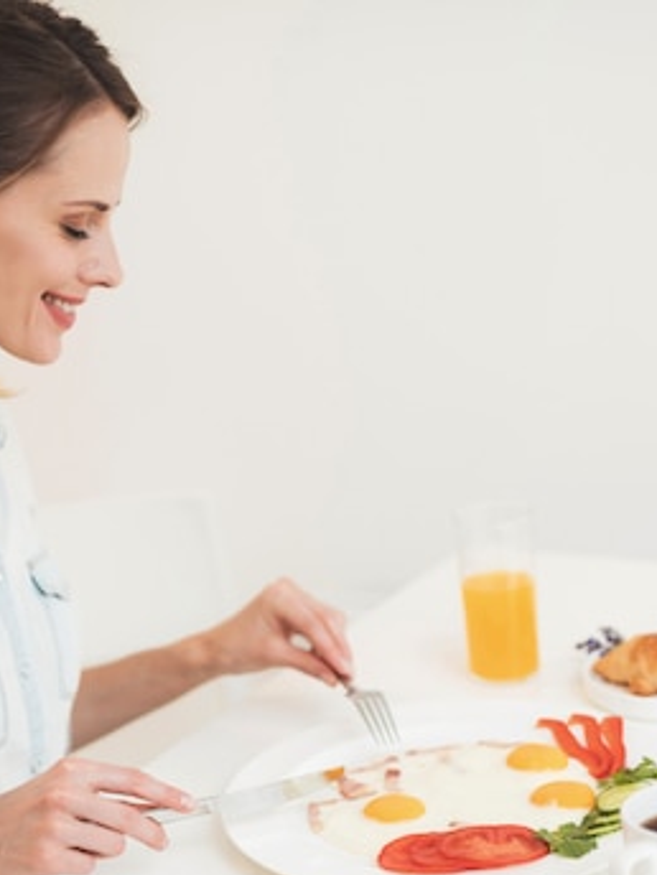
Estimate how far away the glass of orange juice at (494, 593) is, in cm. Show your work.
Opposite edges: (491, 504), (505, 683)
Real size ≈ 13.8 cm
Size in pixels = √((505 - 491)² + (683 - 504)²) = 180 px
Focal length ≈ 2020 px
Depth = focal length × real size / size in pixels = 2020 × 13.8 / 180 = 154.9 cm
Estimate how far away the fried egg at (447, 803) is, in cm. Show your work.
Opposite edges: (306, 822), (582, 771)
Real size ≈ 18.1 cm
Size in pixels = √((582 - 306)² + (822 - 771)²) = 281 px
Depth = focal length × real size / size in pixels = 2020 × 18.1 / 281 = 130.1 cm
